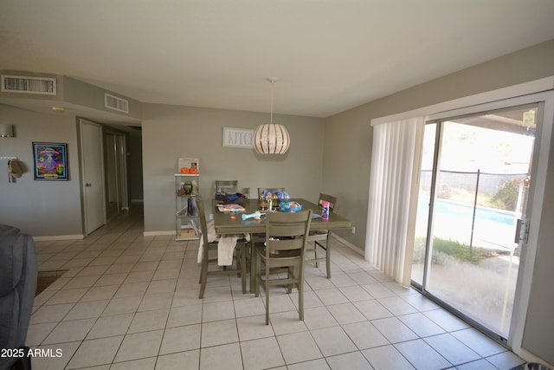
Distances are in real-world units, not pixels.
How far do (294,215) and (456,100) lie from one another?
6.34 ft

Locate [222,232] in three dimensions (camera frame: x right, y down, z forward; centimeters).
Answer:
(-52, 45, 229)

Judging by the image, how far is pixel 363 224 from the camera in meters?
3.89

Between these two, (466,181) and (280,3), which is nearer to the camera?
(280,3)

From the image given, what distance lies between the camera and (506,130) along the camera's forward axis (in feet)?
7.00

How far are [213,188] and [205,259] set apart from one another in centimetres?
231

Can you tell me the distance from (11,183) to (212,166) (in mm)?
3069

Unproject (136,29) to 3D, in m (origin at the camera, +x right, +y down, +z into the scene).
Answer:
(-1.05, -1.16, 1.82)

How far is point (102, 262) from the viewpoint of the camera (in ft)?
11.0

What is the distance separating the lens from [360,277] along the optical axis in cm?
315

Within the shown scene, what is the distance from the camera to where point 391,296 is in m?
2.72

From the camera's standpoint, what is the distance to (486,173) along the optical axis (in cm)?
232

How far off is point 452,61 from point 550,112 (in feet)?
2.73

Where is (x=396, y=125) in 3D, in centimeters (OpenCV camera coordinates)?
(153, -77, 312)

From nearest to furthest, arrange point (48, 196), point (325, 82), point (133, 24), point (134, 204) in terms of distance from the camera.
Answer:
1. point (133, 24)
2. point (325, 82)
3. point (48, 196)
4. point (134, 204)

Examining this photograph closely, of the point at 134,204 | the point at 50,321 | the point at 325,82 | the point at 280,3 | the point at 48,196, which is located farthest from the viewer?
the point at 134,204

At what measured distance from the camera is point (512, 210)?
208 cm

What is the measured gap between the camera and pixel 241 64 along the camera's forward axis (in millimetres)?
2443

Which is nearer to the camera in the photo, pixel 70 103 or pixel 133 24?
pixel 133 24

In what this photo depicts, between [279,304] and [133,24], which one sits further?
[279,304]

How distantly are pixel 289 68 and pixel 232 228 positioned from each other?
1.72 m

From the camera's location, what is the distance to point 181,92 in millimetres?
3545

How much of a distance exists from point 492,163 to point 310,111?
117 inches
